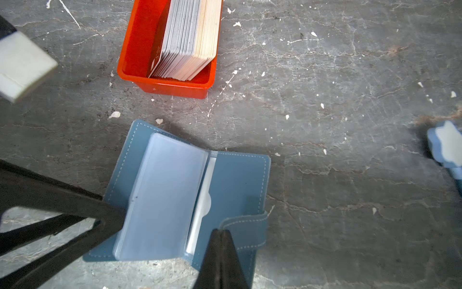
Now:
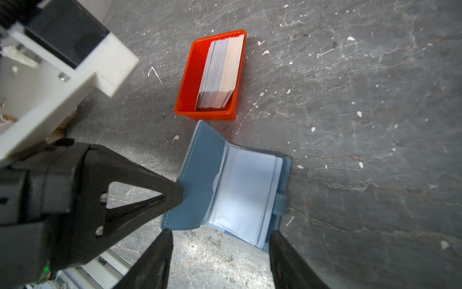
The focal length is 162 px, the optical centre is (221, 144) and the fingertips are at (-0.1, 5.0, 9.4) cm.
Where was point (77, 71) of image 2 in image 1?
out of view
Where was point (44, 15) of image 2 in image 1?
out of view
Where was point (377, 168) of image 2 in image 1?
[335, 154]
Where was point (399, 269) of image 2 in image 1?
[351, 235]
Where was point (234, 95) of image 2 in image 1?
[212, 66]
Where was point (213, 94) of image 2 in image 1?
[183, 58]
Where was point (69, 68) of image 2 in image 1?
out of view
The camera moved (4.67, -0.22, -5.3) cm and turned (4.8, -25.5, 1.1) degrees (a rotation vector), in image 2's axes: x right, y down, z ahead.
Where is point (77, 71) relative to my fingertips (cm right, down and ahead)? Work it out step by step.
Match in image 1: out of view, so can't triangulate
Estimated depth ~ 9.1 cm
Right of the camera ~ -8.1 cm
Down from the camera ~ -3.9 cm
Offset = (right, down, depth) - fingertips = (-8.1, -3.9, 9.1) - (-0.1, 5.0, 9.4) = (-8.0, -8.9, -0.3) cm
Between the fingers? no
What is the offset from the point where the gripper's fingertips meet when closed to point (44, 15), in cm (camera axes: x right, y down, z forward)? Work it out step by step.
Match in image 1: out of view, so can't triangulate
Estimated depth ~ 8.3 cm
Right of the camera ~ -9.0 cm
Down from the camera ~ -6.2 cm
Offset = (right, down, depth) - fingertips = (-9.0, -6.2, 8.3) - (-0.1, 5.0, 9.4) = (-8.9, -11.2, -1.1) cm
Between the fingers? no
